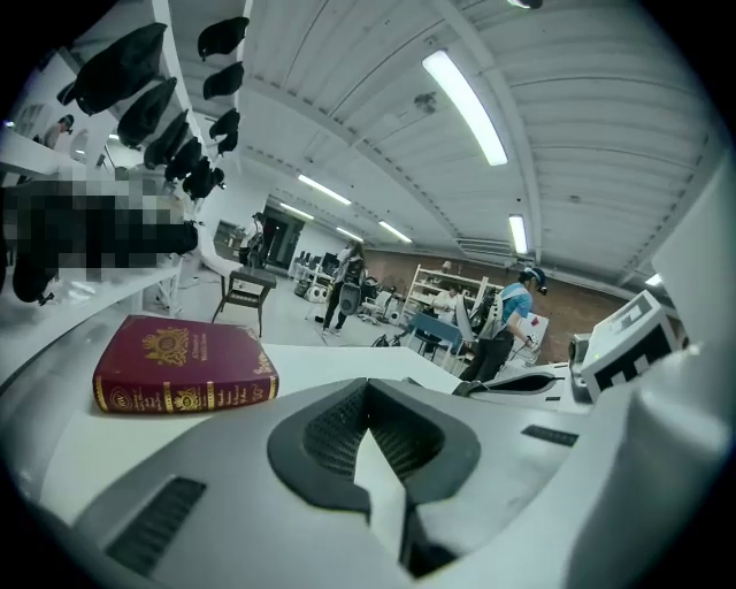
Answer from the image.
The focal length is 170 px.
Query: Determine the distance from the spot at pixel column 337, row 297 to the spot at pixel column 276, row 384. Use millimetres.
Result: Approximately 2406 mm.
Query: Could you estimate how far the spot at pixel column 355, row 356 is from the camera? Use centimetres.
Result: Approximately 45.4 cm.
